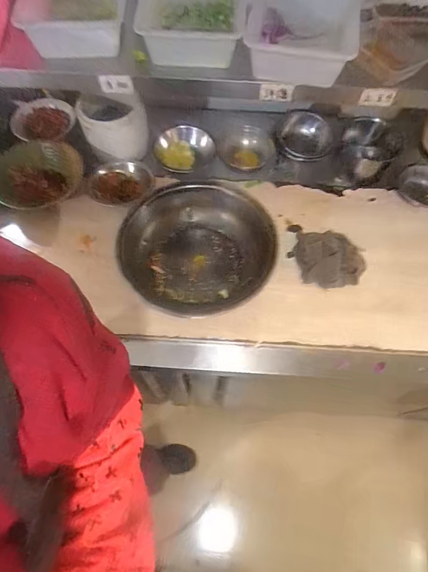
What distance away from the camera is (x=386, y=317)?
0.802 meters

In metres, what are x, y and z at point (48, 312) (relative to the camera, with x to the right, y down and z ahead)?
(-0.108, 0.017, 0.235)

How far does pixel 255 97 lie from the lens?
771 mm

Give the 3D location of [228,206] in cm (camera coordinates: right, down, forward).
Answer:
(3.5, -19.2, 86.5)

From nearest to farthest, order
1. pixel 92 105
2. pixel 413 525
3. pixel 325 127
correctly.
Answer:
pixel 92 105, pixel 325 127, pixel 413 525

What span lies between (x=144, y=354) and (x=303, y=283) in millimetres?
395

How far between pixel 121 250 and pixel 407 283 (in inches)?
26.29

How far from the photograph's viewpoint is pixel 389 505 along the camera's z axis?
1.302 metres

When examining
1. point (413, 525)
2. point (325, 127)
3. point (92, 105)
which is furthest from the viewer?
point (413, 525)

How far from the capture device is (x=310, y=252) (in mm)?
855

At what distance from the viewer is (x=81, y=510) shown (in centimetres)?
37.5

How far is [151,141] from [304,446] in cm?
124.6

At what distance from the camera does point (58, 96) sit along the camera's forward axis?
1.037m

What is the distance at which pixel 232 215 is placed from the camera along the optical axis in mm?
867

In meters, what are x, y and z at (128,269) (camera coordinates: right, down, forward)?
(-0.198, -0.037, 0.830)

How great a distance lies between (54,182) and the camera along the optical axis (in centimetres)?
90.2

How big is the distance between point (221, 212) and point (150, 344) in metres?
0.357

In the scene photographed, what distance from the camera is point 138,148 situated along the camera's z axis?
979 mm

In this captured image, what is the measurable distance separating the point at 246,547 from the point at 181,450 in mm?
417

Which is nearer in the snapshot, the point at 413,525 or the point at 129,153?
the point at 129,153

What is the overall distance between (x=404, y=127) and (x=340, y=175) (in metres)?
0.203

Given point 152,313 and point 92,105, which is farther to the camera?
point 92,105

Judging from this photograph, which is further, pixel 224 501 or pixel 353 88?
pixel 224 501
